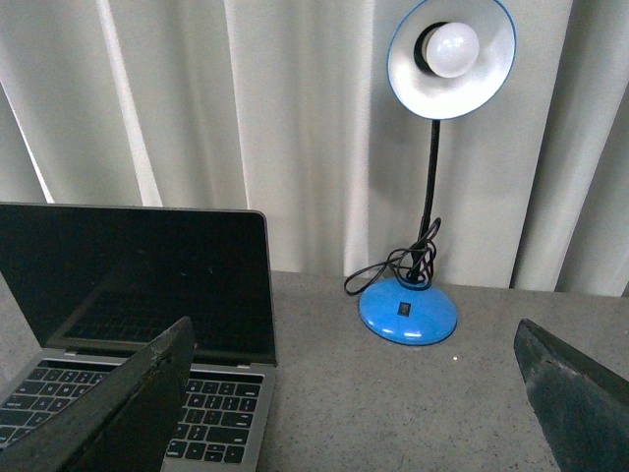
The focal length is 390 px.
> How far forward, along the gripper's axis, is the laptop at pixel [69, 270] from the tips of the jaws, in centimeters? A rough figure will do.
approx. 27 cm
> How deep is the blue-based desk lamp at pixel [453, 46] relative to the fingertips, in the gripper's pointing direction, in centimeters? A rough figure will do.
approx. 33 cm
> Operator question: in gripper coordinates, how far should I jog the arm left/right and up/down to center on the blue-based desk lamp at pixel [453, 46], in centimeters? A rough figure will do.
12 cm to the right / 4 cm up
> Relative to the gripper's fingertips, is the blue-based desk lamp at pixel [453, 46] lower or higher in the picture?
higher
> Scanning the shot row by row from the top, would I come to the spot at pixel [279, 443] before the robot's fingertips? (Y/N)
N
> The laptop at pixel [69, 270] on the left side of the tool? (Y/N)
Y
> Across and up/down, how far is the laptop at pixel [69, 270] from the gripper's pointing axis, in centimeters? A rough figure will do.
28 cm to the left / 17 cm down
